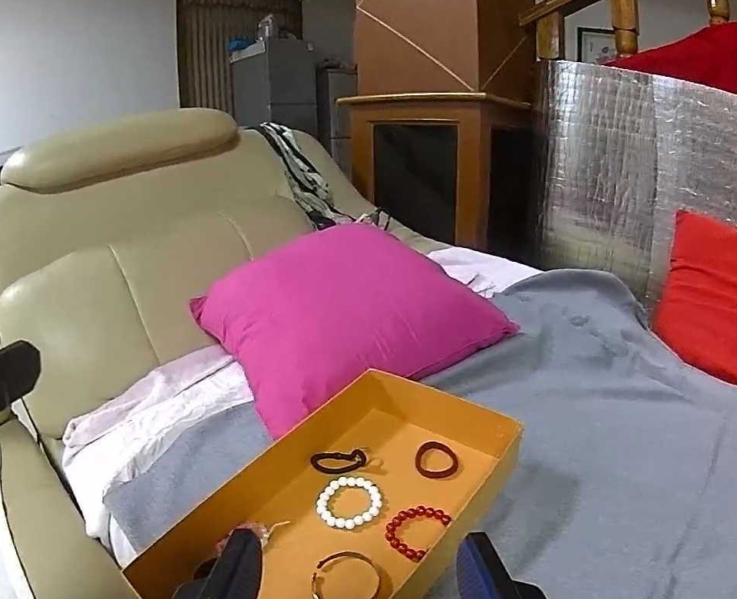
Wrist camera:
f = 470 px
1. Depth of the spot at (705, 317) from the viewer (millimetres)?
803
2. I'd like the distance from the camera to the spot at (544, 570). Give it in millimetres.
349
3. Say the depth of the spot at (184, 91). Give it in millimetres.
4107
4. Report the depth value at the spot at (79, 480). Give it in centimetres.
53.5
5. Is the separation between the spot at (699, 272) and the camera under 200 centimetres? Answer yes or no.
yes
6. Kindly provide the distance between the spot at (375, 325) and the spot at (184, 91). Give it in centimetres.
447.7
